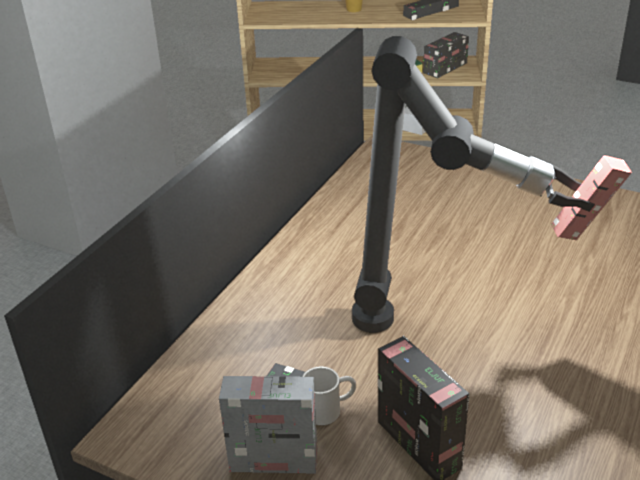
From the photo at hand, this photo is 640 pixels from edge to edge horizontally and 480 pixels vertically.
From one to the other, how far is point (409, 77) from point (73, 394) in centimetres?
86.3

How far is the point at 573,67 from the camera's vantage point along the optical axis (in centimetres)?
435.4

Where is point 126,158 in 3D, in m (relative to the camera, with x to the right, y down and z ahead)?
(-0.732, -0.308, 3.234)

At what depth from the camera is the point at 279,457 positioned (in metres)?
1.529

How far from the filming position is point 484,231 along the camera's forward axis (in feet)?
7.041

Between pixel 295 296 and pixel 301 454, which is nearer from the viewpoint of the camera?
pixel 301 454

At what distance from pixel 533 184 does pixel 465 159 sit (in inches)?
5.70

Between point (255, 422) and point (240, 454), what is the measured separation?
0.091 m

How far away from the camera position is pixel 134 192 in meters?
3.331

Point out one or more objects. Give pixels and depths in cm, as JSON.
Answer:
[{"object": "mug", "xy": [330, 398], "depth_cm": 160.9}]

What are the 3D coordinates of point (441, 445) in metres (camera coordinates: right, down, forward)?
(0.208, 0.352, 1.465)

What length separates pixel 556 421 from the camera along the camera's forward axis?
1631 mm

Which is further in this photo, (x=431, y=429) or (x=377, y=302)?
(x=377, y=302)

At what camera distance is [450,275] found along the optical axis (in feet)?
6.583

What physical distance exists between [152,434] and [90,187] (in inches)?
64.40

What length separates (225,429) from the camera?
149.3 cm

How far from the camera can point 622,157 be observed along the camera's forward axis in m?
3.615

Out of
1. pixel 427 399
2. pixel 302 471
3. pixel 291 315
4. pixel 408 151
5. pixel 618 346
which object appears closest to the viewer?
pixel 427 399
